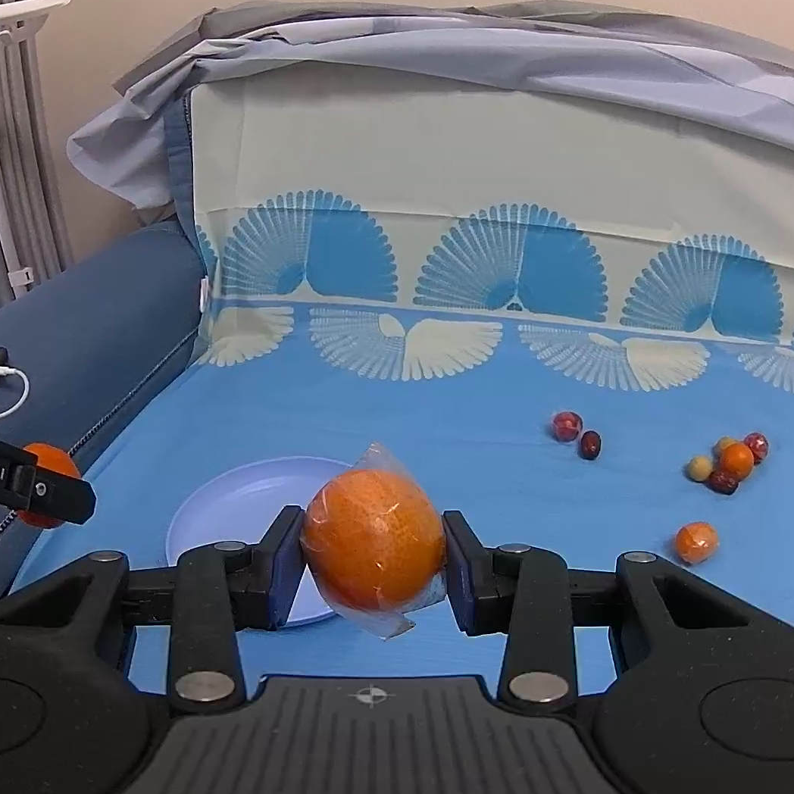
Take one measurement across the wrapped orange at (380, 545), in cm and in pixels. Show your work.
True span ≈ 3.3 cm
Edge pixels: (322, 595), (431, 503)
Apparent span = √((431 - 322)² + (595 - 503)²) = 143 px
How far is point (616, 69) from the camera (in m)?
0.637
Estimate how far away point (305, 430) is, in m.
0.630
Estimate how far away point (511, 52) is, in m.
0.649
